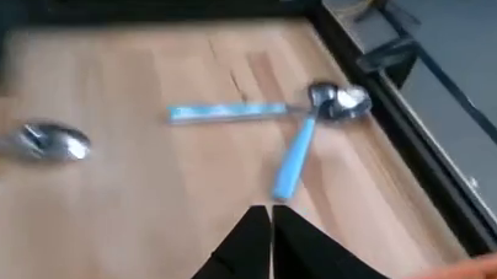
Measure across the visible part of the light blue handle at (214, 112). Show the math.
Physical span ≈ 10.4 cm
Opposite edges: (168, 115), (288, 109)
Span in the image = √((288 − 168)² + (115 − 109)²) = 120 px
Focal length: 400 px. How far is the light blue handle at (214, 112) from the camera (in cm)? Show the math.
Depth = focal length × physical span / span in the image = 400 × 10.4 / 120 = 34.7 cm
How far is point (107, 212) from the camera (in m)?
0.27
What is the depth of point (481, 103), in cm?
185.1
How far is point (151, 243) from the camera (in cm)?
25.7
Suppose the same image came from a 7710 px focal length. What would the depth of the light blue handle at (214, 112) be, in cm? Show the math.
Depth = focal length × physical span / span in the image = 7710 × 10.4 / 120 = 668.2 cm
